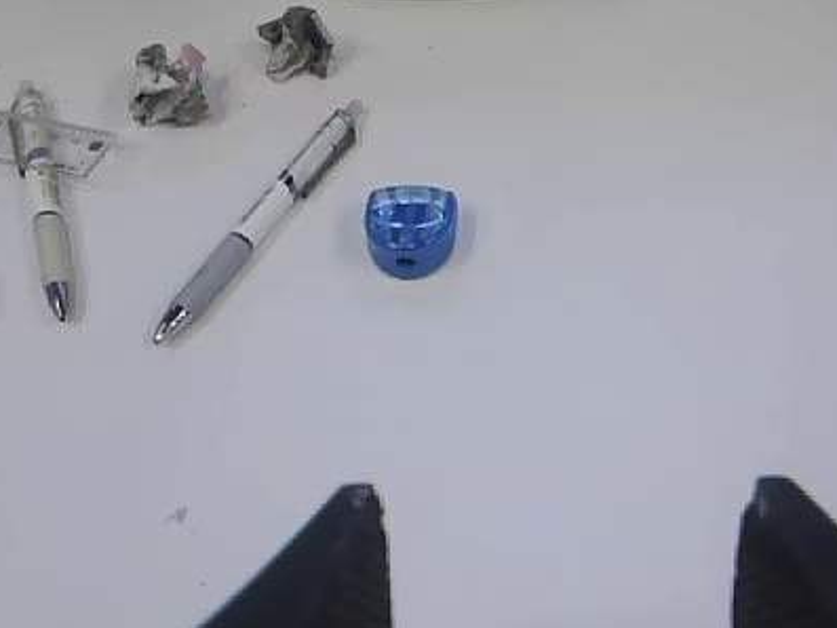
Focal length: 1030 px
Quick check: fingertips to the blue sharpener at x=410, y=230, along the approach axis, how far? A rough figure will do. Use a full sentence.
In the pointing direction, the distance still to close between the jaws and the blue sharpener at x=410, y=230 is 11 inches.
I need to center on the blue sharpener at x=410, y=230. Shift left or right? Use a full sentence.
From the hand's current position, the blue sharpener at x=410, y=230 is to the left.
